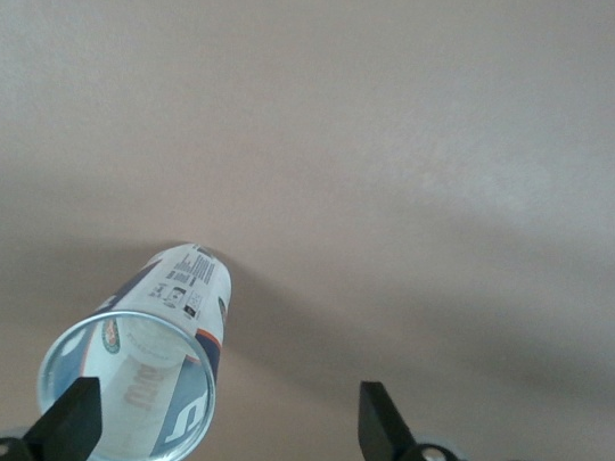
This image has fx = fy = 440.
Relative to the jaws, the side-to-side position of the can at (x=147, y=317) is 0.038 m left.
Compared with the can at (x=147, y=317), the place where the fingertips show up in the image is lower.
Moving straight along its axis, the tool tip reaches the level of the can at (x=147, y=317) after 0.031 m.
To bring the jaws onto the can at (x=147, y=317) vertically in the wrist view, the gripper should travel 0.026 m up.
